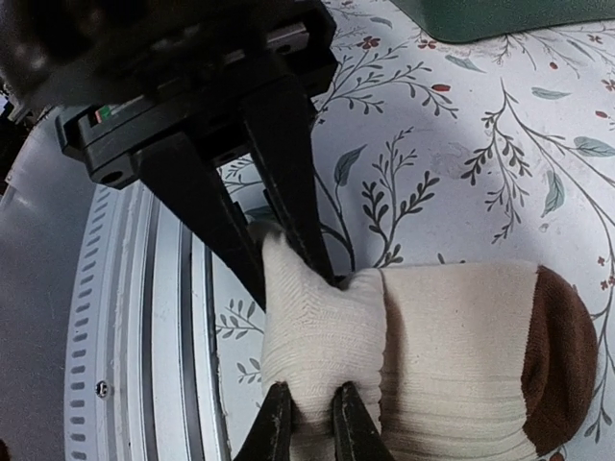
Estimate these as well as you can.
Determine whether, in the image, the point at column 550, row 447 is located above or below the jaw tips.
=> below
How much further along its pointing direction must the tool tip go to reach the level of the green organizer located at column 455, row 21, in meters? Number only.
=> 0.15
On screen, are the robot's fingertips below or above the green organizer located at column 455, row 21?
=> below
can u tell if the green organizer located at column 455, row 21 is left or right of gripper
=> right
